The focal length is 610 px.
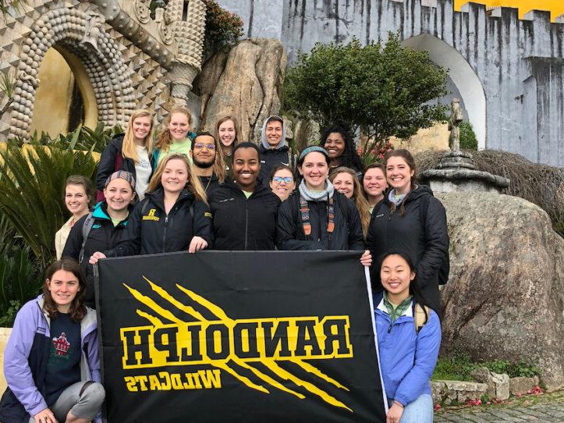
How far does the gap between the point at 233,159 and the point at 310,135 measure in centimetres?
1492

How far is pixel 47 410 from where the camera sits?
360 cm

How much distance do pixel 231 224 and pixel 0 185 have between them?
296 centimetres

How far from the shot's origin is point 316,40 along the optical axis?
2219 centimetres

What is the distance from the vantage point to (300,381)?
12.8ft

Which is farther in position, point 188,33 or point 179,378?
point 188,33

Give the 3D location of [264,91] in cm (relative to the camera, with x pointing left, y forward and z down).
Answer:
(58, 1954, -388)

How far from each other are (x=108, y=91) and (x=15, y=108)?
349 centimetres

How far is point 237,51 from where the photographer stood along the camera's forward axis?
19712 mm

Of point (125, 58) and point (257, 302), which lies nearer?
point (257, 302)

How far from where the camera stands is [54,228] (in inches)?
236

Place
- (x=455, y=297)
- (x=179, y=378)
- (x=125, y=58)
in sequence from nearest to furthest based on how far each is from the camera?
(x=179, y=378)
(x=455, y=297)
(x=125, y=58)

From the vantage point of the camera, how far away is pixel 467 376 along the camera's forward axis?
6014mm

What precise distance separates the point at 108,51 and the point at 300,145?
25.3 ft

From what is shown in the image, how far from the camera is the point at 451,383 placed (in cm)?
567

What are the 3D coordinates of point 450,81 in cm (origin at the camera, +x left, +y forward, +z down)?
(-669, 2455, -519)

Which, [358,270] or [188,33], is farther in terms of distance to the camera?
[188,33]

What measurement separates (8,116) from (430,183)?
286 inches

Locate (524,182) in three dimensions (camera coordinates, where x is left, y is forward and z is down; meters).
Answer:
(-7.29, 18.90, -0.90)

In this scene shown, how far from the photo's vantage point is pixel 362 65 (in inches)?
683

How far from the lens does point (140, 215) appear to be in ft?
13.6

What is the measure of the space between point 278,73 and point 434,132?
7.31 metres

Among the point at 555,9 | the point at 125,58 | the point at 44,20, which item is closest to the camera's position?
the point at 44,20
